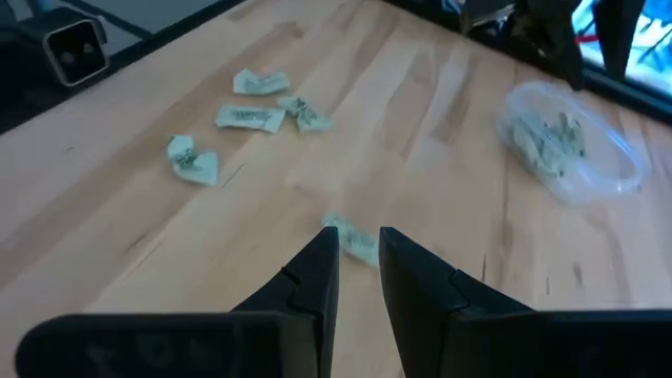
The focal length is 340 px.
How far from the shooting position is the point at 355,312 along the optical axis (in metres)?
0.223

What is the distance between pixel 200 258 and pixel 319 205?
0.095 m

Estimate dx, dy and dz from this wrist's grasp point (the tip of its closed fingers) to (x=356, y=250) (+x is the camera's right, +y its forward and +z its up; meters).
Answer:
(0.006, 0.136, -0.027)

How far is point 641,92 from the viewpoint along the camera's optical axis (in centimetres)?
51.1

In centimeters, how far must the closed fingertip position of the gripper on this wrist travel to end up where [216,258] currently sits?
14.6

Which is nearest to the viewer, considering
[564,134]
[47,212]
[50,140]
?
[47,212]

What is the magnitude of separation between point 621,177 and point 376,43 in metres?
0.313

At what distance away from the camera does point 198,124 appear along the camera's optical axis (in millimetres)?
292

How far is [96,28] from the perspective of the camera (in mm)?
271

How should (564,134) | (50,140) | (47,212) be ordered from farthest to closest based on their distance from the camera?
(564,134) → (50,140) → (47,212)

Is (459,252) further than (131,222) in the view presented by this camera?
Yes

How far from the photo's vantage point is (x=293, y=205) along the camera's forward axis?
0.264 m

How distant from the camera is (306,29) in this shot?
433mm

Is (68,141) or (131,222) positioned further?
(68,141)

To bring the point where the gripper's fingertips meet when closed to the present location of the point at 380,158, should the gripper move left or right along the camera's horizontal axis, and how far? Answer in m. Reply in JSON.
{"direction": "right", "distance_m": 0.034}

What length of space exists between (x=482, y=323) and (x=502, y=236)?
273 mm

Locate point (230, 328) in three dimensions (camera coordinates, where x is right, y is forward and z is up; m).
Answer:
(-0.010, 0.034, -0.014)

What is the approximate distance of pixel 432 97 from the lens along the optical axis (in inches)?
16.00

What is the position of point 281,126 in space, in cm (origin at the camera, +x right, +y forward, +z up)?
(-4.7, 31.5, 5.5)

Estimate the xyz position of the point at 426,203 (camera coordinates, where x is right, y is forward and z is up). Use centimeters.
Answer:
(8.1, 29.9, -1.4)

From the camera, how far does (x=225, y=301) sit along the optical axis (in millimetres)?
208

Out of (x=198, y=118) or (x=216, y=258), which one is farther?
(x=198, y=118)

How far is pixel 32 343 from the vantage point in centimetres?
3.4

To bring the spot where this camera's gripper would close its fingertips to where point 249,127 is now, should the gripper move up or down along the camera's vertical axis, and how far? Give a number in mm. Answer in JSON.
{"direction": "up", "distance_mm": 70}

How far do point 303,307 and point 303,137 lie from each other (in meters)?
0.262

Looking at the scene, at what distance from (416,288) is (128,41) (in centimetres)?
37.7

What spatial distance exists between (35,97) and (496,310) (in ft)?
1.131
